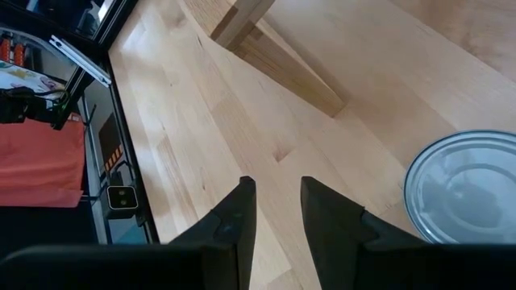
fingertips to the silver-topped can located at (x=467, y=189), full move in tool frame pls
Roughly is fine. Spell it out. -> thirteen centimetres to the right; three centimetres down; five centimetres forward
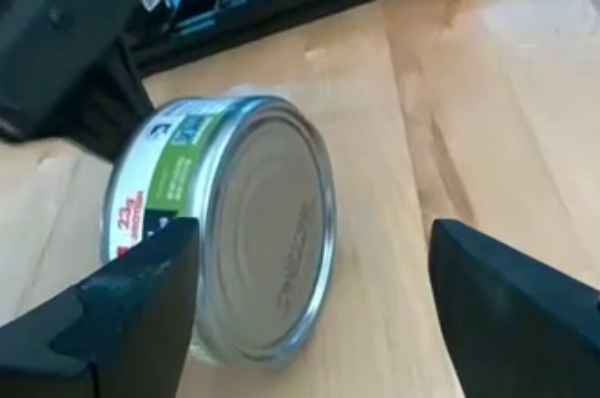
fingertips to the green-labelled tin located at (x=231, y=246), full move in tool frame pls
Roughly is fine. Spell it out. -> two centimetres to the left; three centimetres down; four centimetres forward
